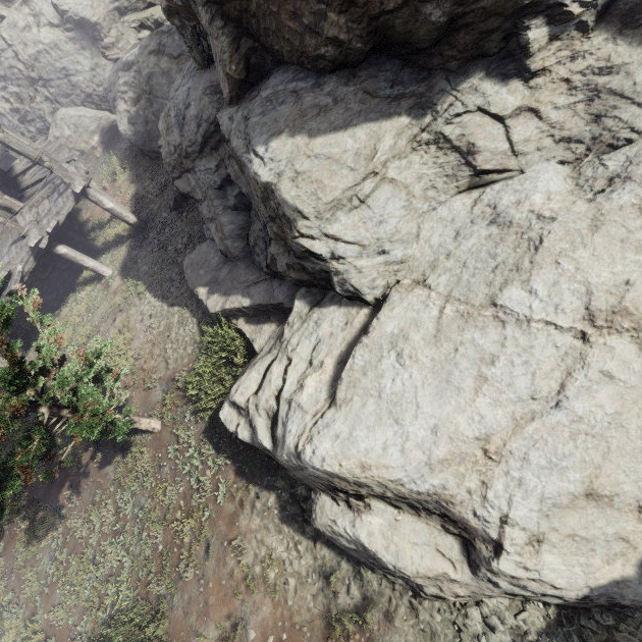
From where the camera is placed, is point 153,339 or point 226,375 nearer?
point 226,375

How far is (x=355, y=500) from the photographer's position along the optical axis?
14.2 feet

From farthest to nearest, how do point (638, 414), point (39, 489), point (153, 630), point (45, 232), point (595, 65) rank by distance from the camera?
point (45, 232) > point (39, 489) > point (153, 630) > point (595, 65) > point (638, 414)

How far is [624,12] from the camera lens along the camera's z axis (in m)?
3.87

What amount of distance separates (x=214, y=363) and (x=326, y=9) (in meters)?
6.54

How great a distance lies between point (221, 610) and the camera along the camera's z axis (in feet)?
18.8

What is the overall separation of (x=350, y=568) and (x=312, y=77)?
7.61 meters

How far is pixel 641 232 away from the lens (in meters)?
3.46

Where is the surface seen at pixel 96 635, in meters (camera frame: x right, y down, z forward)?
(-4.66, 6.52, 6.79)

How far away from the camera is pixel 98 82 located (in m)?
17.6

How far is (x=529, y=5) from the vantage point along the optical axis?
12.5ft

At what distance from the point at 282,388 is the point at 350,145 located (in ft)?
12.3

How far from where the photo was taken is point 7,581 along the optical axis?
8684mm

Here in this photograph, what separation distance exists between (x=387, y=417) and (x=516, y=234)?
280 cm

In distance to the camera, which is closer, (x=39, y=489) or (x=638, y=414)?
(x=638, y=414)

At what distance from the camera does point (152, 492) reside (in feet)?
24.5

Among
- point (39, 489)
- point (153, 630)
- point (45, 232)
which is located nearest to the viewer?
point (153, 630)

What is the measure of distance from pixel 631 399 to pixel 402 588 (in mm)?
3837

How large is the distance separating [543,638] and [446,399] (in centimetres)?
300

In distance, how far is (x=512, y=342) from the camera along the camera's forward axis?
3.74 metres

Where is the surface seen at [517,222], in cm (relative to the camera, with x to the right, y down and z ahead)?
(248, -125, 413)

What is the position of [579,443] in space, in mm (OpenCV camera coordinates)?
(2714, 1290, 3433)

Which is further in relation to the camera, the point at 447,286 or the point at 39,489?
the point at 39,489
